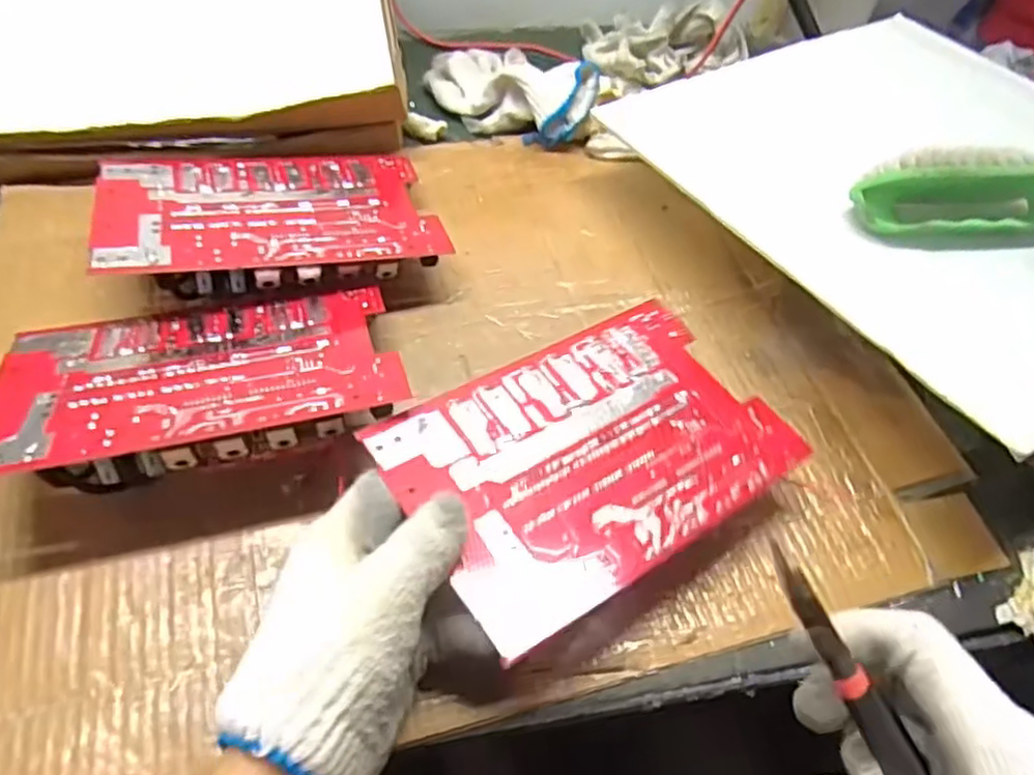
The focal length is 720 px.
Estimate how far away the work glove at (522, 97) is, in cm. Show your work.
Endpoints: (423, 76), (594, 104)
True size ≈ 14.1 cm
Size in pixels = √((594 − 423)² + (104 − 76)²) = 173 px
Depth = focal length × true size ÷ size in pixels = 720 × 14.1 ÷ 173 = 58.7 cm
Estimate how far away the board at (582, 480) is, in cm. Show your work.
Endpoints: (466, 607), (771, 407)
True size ≈ 18.2 cm
Size in pixels = √((771 − 466)² + (607 − 407)²) = 365 px
Depth = focal length × true size ÷ size in pixels = 720 × 18.2 ÷ 365 = 35.9 cm
